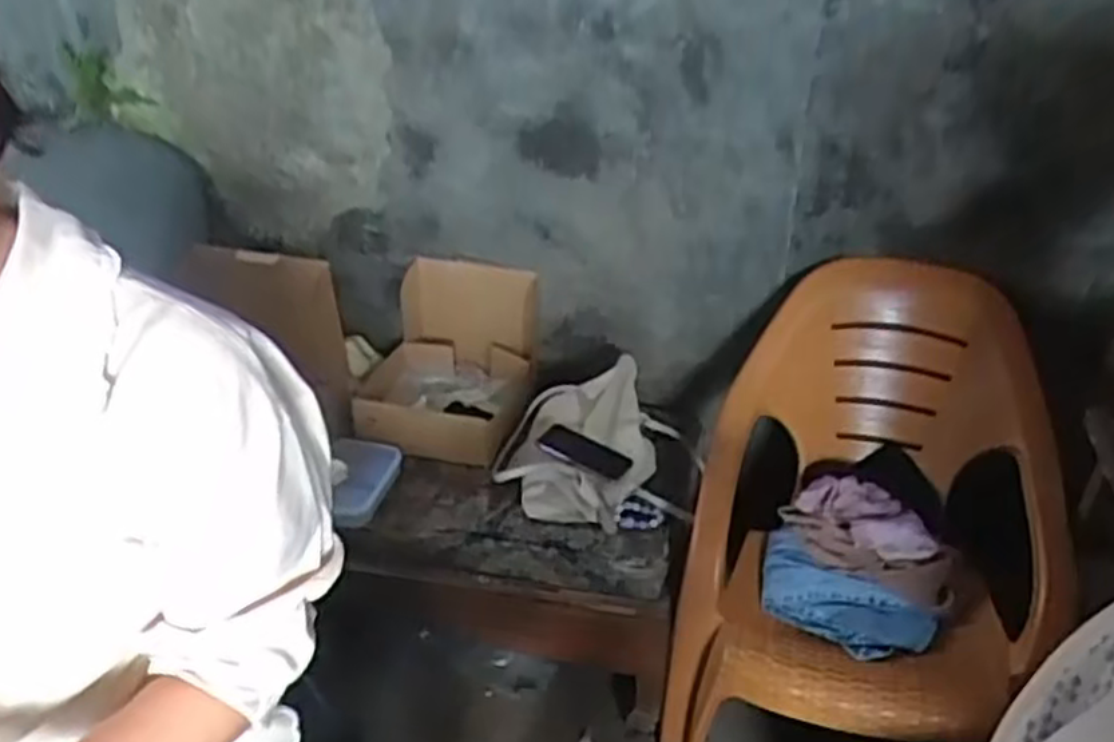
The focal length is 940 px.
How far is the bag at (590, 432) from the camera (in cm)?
172.0
